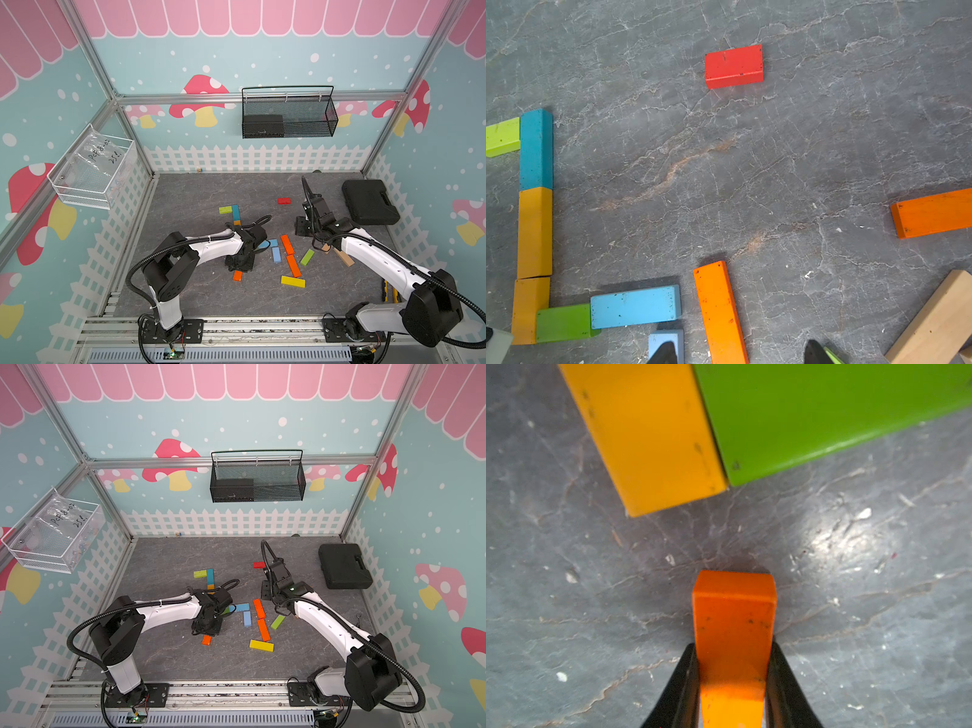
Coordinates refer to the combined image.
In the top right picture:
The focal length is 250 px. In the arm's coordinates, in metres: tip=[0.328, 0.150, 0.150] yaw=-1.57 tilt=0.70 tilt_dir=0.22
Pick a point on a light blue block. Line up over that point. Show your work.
Light blue block: pixel (635, 306)
Spot straight below the gripper: (769, 312)
Offset right in the picture ≈ -0.126 m
Offset up in the picture ≈ 0.003 m
Picture right, in the arm's axes = (cos(yaw), sin(yaw)) = (cos(-1.57), sin(-1.57)) = (0.001, -1.000)
Picture up, in the arm's axes = (-sin(yaw), cos(yaw)) = (1.000, 0.001)
Move = offset right × picture right + offset up × picture up = -0.126 × (0.001, -1.000) + 0.003 × (1.000, 0.001) = (0.003, 0.126) m
New position = tip + move = (0.328, 0.150) + (0.003, 0.126) = (0.331, 0.276) m
Distance to move = √(0.003² + 0.126²) = 0.126 m
Lined up before the move (within 0.02 m)? 0.126 ≥ 0.02, so no
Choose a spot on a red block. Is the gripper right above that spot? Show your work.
Red block: pixel (733, 65)
Spot straight below the gripper: (769, 312)
Offset right in the picture ≈ -0.033 m
Offset up in the picture ≈ 0.227 m
Picture right, in the arm's axes = (cos(yaw), sin(yaw)) = (cos(-1.57), sin(-1.57)) = (0.001, -1.000)
Picture up, in the arm's axes = (-sin(yaw), cos(yaw)) = (1.000, 0.001)
Move = offset right × picture right + offset up × picture up = -0.033 × (0.001, -1.000) + 0.227 × (1.000, 0.001) = (0.227, 0.033) m
New position = tip + move = (0.328, 0.150) + (0.227, 0.033) = (0.555, 0.183) m
Distance to move = √(0.227² + 0.033²) = 0.229 m
Lined up (within 0.02 m)? 0.229 ≥ 0.02, so no
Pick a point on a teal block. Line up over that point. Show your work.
Teal block: pixel (535, 149)
Spot straight below the gripper: (769, 312)
Offset right in the picture ≈ -0.261 m
Offset up in the picture ≈ 0.158 m
Picture right, in the arm's axes = (cos(yaw), sin(yaw)) = (cos(-1.57), sin(-1.57)) = (0.001, -1.000)
Picture up, in the arm's axes = (-sin(yaw), cos(yaw)) = (1.000, 0.001)
Move = offset right × picture right + offset up × picture up = -0.261 × (0.001, -1.000) + 0.158 × (1.000, 0.001) = (0.158, 0.261) m
New position = tip + move = (0.328, 0.150) + (0.158, 0.261) = (0.486, 0.411) m
Distance to move = √(0.158² + 0.261²) = 0.305 m
Lined up before the move (within 0.02 m)? 0.305 ≥ 0.02, so no
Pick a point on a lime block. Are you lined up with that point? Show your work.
Lime block: pixel (498, 136)
Spot straight below the gripper: (769, 312)
Offset right in the picture ≈ -0.317 m
Offset up in the picture ≈ 0.178 m
Picture right, in the arm's axes = (cos(yaw), sin(yaw)) = (cos(-1.57), sin(-1.57)) = (0.001, -1.000)
Picture up, in the arm's axes = (-sin(yaw), cos(yaw)) = (1.000, 0.001)
Move = offset right × picture right + offset up × picture up = -0.317 × (0.001, -1.000) + 0.178 × (1.000, 0.001) = (0.178, 0.317) m
New position = tip + move = (0.328, 0.150) + (0.178, 0.317) = (0.506, 0.467) m
Distance to move = √(0.178² + 0.317²) = 0.364 m
Lined up (within 0.02 m)? 0.364 ≥ 0.02, so no
